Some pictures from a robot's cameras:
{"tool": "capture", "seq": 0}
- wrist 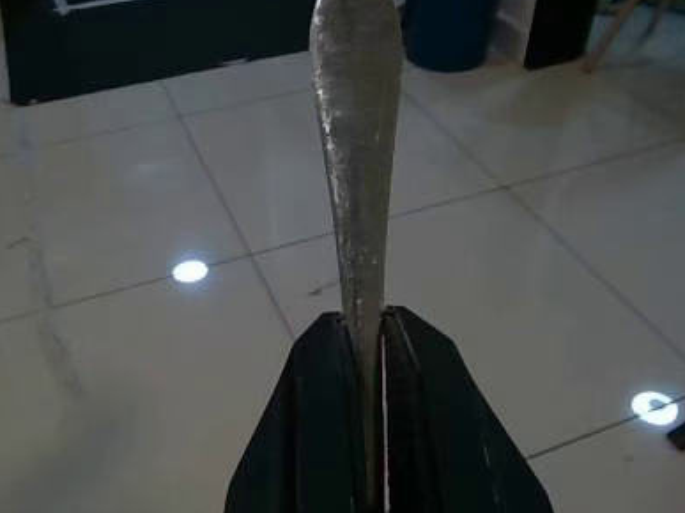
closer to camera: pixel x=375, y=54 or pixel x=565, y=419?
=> pixel x=375, y=54
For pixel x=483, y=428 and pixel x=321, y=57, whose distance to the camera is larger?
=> pixel x=321, y=57
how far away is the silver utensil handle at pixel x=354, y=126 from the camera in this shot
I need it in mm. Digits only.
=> 110
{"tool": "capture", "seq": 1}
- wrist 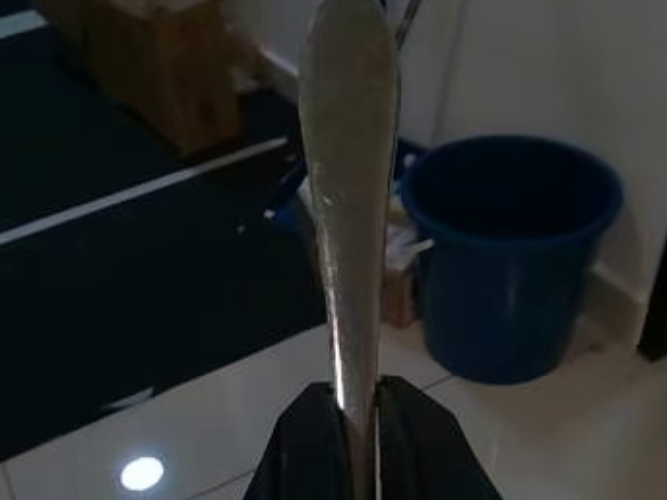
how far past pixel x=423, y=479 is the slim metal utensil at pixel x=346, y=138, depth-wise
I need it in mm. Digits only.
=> 36
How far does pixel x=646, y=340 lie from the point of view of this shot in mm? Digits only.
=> 1137
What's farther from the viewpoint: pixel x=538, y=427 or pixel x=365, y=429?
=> pixel x=538, y=427
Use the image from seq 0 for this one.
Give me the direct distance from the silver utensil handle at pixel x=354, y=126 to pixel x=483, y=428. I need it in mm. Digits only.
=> 49
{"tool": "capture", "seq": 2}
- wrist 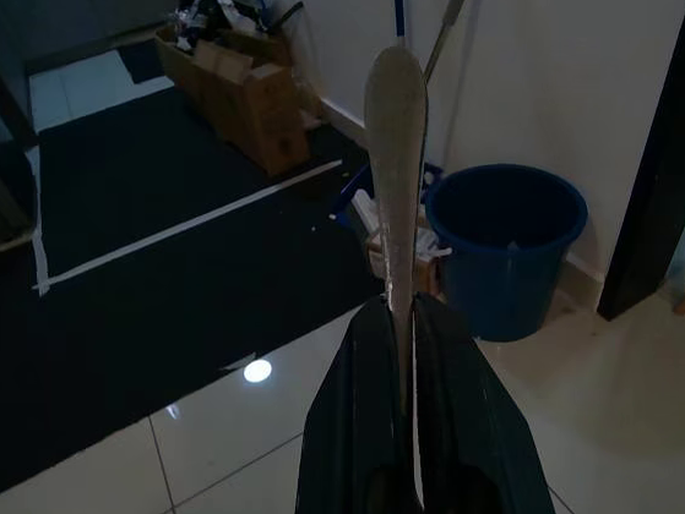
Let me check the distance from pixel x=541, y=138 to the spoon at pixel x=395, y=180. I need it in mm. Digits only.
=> 932
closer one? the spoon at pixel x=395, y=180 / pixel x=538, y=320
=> spoon at pixel x=395, y=180
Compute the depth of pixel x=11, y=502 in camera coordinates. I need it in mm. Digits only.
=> 907
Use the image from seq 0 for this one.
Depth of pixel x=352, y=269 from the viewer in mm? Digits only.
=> 105
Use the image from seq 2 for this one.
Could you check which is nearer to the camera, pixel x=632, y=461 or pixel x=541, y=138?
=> pixel x=632, y=461
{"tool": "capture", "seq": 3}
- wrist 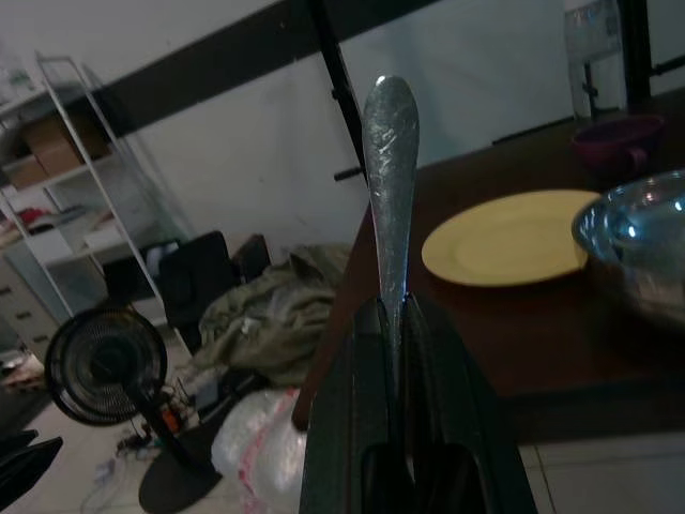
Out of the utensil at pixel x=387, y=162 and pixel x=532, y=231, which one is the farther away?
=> pixel x=532, y=231
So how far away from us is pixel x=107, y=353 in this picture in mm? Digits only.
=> 1134
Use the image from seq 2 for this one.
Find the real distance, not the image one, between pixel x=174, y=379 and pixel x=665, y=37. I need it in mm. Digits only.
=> 1018
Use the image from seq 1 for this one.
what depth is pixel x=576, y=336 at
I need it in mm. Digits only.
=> 1192
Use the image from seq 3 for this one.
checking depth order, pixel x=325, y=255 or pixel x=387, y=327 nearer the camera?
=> pixel x=387, y=327
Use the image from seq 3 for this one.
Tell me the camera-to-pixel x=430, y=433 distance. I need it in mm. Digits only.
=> 71
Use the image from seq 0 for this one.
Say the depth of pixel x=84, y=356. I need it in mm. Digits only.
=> 1114
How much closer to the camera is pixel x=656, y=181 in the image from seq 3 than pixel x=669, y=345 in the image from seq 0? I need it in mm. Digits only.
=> 829
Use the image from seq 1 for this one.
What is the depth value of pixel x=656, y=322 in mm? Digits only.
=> 1111
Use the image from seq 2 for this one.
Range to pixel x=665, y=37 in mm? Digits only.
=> 671
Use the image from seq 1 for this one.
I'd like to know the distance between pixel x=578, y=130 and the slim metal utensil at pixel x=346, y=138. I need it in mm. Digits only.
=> 1067
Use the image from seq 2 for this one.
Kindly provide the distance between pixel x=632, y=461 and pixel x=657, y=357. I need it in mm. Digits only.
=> 215
